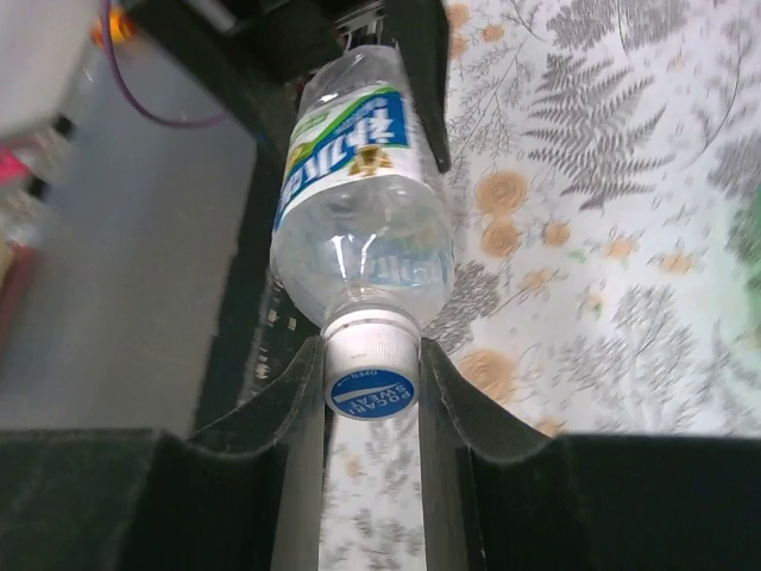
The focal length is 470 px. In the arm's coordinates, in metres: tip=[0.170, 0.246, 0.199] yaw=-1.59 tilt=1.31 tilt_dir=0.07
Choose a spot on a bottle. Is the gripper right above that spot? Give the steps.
Bottle: at (363, 261)
Going straight down, the gripper lands at: (376, 350)
Error right in the picture ≈ -0.001 m
Error up in the picture ≈ 0.027 m
Picture right, in the arm's axes = (cos(yaw), sin(yaw)) = (cos(-1.59), sin(-1.59)) = (-0.019, -1.000)
Picture up, in the arm's axes = (-sin(yaw), cos(yaw)) = (1.000, -0.019)
Move = error right × picture right + error up × picture up = -0.001 × (-0.019, -1.000) + 0.027 × (1.000, -0.019) = (0.027, 0.000) m
Target = tip + move = (0.170, 0.246) + (0.027, 0.000) = (0.197, 0.246) m
Distance to move = √(0.027² + 0.000²) = 0.027 m
Lined up (within 0.02 m)? 0.027 ≥ 0.02, so no
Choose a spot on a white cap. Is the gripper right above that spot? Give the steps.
White cap: at (371, 344)
Going straight down, the gripper lands at: (376, 350)
Error right in the picture ≈ 0.006 m
Error up in the picture ≈ -0.004 m
Picture right, in the arm's axes = (cos(yaw), sin(yaw)) = (cos(-1.59), sin(-1.59)) = (-0.019, -1.000)
Picture up, in the arm's axes = (-sin(yaw), cos(yaw)) = (1.000, -0.019)
Move = error right × picture right + error up × picture up = 0.006 × (-0.019, -1.000) + (-0.004) × (1.000, -0.019) = (-0.004, -0.006) m
Target = tip + move = (0.170, 0.246) + (-0.004, -0.006) = (0.166, 0.240) m
Distance to move = √((-0.004)² + (-0.006)²) = 0.007 m
Lined up (within 0.02 m)? 0.007 < 0.02, so yes
